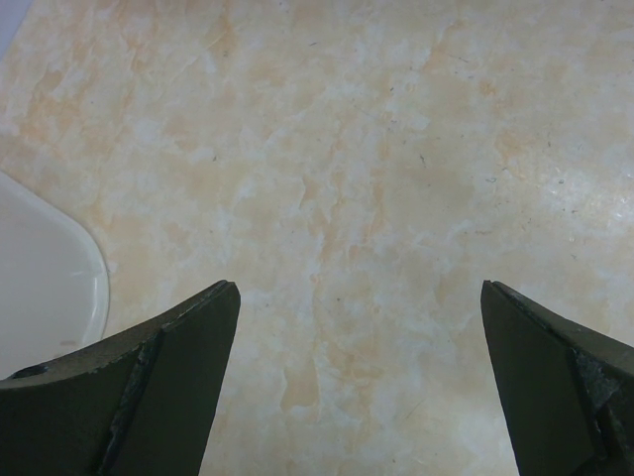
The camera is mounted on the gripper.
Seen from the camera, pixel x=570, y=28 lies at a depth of 29.6 cm.
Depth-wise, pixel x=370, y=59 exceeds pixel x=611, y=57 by 6.3 cm.
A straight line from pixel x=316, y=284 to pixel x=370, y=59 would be 18.6 cm long.
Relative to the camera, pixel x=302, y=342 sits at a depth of 32.0 cm.
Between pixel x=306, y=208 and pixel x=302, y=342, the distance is 10.2 cm.
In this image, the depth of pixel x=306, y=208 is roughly 33.9 cm.
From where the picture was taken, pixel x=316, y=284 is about 32.5 cm away.
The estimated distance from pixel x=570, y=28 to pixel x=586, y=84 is 4.7 cm.
